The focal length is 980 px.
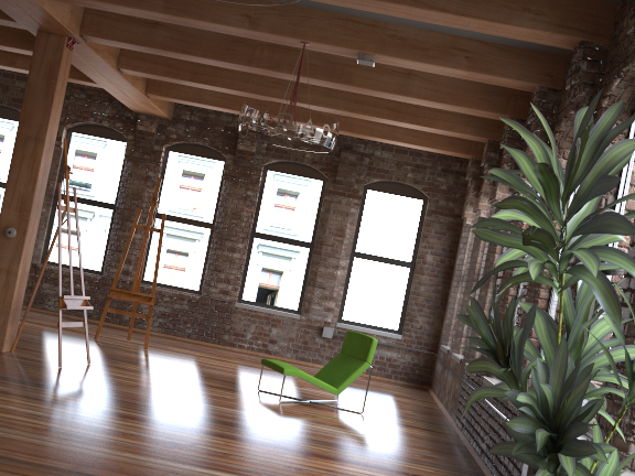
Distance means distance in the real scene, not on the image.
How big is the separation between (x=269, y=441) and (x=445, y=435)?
273cm

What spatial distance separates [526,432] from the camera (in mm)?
3151

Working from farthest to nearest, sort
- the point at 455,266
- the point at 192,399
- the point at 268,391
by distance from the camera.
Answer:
the point at 455,266, the point at 268,391, the point at 192,399

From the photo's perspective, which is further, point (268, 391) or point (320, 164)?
point (320, 164)

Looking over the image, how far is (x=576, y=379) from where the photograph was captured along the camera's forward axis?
125 inches

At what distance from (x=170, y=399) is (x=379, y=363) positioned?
5.92 m

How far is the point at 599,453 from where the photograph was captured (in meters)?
3.12

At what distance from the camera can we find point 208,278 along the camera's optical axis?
14.1 m

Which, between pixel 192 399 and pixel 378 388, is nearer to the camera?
pixel 192 399

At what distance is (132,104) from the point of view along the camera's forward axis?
43.4ft

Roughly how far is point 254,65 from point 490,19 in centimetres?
347

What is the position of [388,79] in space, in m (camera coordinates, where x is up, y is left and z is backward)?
(1.49, -0.67, -9.26)

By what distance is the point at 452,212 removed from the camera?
45.9ft

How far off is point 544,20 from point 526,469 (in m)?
2.87

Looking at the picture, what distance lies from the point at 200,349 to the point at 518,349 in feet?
32.9

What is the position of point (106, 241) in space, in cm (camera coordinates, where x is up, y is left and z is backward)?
(-6, 309, -1434)

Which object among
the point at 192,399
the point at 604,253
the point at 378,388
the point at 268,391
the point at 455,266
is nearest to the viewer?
the point at 604,253

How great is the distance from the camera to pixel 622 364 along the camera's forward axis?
4.73 m

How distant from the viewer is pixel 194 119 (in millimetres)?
14162

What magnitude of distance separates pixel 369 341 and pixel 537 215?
681cm

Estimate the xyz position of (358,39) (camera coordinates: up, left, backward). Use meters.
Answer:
(1.58, -0.33, -7.81)

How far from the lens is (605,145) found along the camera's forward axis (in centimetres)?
323

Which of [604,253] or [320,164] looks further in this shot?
[320,164]
